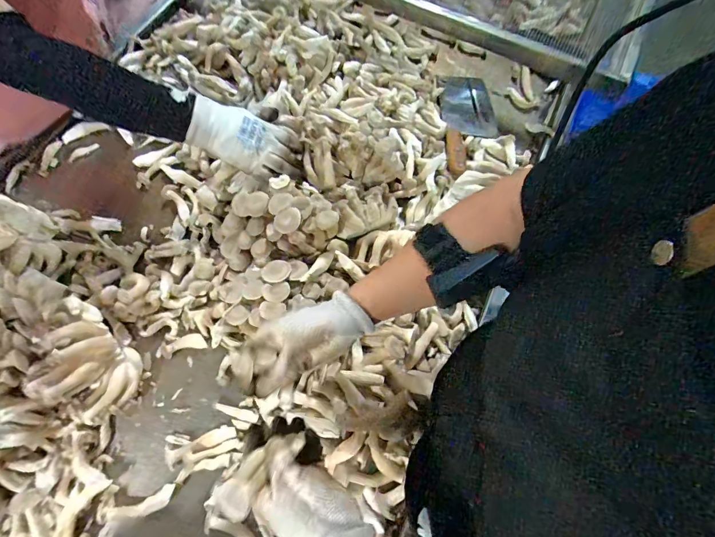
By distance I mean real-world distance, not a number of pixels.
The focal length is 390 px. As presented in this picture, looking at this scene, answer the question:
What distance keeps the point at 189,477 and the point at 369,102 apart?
0.663 m

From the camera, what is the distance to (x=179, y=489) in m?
0.508

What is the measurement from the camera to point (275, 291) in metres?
0.505

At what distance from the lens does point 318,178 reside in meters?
0.661

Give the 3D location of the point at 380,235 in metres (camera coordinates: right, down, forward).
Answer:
(0.036, -0.051, 0.603)

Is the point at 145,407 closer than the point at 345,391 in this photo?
No

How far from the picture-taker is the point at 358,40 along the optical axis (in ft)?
2.813

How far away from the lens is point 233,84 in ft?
2.575

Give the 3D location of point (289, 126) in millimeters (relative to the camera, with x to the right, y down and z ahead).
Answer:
(-115, -238, 654)

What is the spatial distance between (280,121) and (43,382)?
1.588 ft

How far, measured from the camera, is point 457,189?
58.1 cm

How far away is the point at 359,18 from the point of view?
89.7cm

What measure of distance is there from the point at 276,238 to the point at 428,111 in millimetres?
405

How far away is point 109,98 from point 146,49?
412mm

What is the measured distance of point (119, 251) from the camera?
62.7 cm

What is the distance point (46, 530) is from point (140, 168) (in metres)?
0.561

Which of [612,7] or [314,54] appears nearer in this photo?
[314,54]

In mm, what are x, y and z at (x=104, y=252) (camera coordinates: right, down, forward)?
(-403, -25, 620)

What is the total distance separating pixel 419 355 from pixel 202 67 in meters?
0.729

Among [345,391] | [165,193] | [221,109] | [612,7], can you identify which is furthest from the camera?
[612,7]

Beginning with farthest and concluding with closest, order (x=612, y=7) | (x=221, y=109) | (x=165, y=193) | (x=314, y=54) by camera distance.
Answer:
(x=612, y=7) > (x=314, y=54) > (x=165, y=193) > (x=221, y=109)

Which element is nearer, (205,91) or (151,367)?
(151,367)

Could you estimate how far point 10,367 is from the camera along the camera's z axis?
18.22 inches
